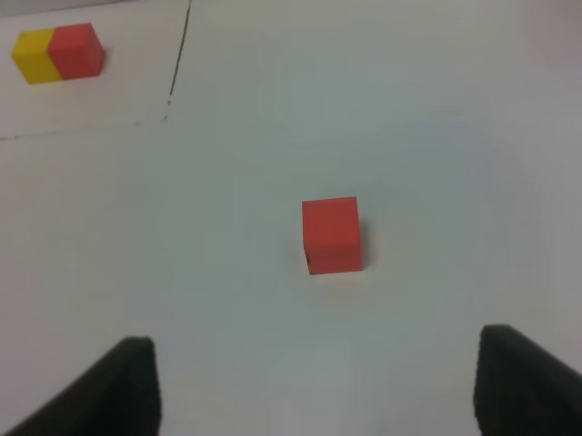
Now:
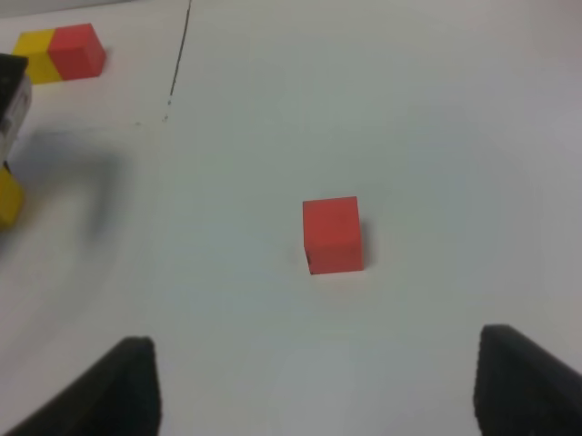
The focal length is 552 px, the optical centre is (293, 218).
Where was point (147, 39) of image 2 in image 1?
[147, 39]
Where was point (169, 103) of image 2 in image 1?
[169, 102]
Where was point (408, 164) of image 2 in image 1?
[408, 165]
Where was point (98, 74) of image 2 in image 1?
[97, 74]
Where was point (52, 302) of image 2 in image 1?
[50, 301]
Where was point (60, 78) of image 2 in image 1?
[59, 78]
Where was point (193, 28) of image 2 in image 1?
[192, 28]
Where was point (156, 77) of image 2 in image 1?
[156, 77]
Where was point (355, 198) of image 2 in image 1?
[354, 198]
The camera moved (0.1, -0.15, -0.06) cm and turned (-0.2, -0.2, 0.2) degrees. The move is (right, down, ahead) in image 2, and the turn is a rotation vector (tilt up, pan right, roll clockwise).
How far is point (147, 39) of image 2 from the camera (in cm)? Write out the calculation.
In image 1: (147, 39)
Lens distortion: small
Without the rotation = (147, 39) rotated by (0.2, 0.2, -0.2) degrees = (148, 38)
Shift in x = 148 − 147 = 1 px, too small to triangulate
Depth by eye ≈ 60.1 cm
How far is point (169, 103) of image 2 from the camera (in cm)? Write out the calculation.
In image 1: (169, 102)
Lens distortion: small
Without the rotation = (169, 102) rotated by (0.2, 0.2, -0.2) degrees = (171, 101)
Shift in x = 171 − 169 = 2 px, too small to triangulate
Depth by eye ≈ 53.2 cm
